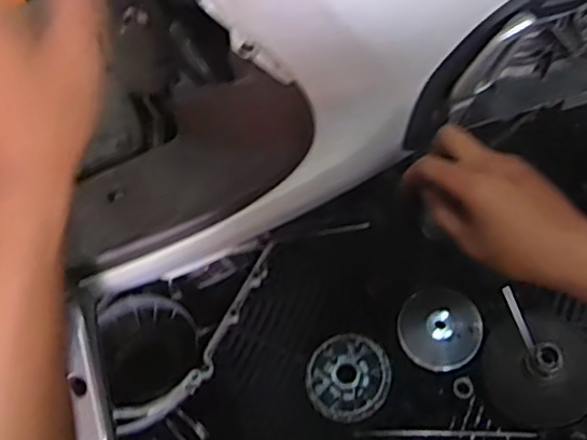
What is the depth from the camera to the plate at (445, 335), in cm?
85.5
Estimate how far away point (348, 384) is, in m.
0.823
